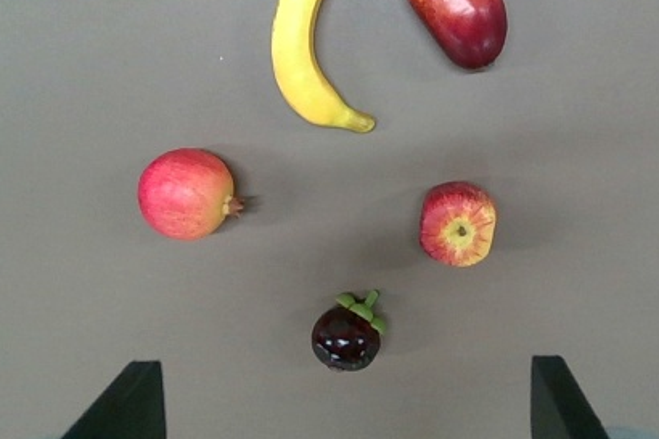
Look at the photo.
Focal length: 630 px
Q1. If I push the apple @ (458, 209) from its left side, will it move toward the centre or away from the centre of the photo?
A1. away from the centre

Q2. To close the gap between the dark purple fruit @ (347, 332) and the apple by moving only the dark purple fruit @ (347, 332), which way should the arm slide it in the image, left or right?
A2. right

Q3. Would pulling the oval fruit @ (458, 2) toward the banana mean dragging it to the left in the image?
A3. yes

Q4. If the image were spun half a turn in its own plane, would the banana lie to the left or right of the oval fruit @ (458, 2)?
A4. right

